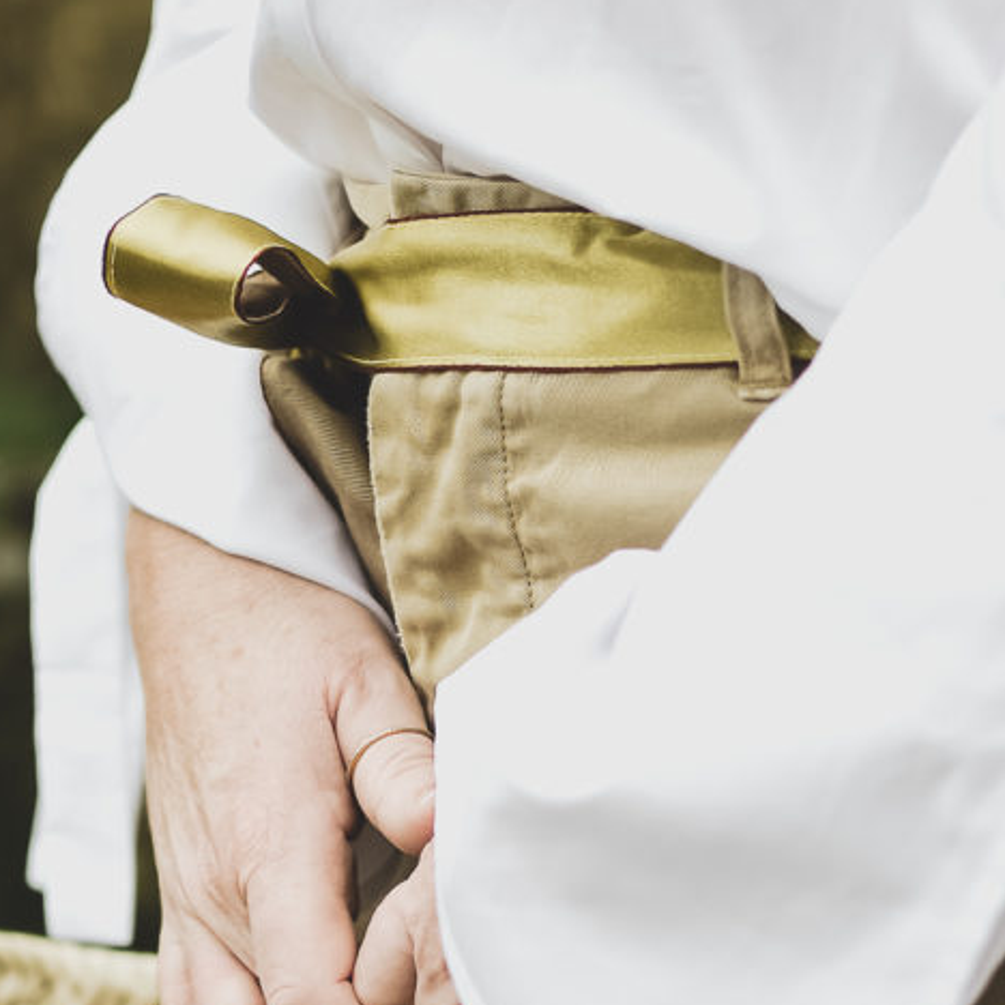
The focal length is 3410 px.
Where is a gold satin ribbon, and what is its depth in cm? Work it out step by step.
Position in the image: (439, 290)
Endpoints: (108, 271), (810, 342)
Size in pixels = sqrt((810 - 108)^2 + (342 - 271)^2) = 706 px
Physical size ≈ 18.8 cm
Distance = focal length * physical size / size in pixels = 3410 * 18.8 / 706 = 90.8 cm
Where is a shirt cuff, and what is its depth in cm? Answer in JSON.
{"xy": [875, 823], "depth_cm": 76.2}
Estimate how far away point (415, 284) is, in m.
0.920
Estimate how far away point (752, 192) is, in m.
0.831
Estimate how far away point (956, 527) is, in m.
0.756
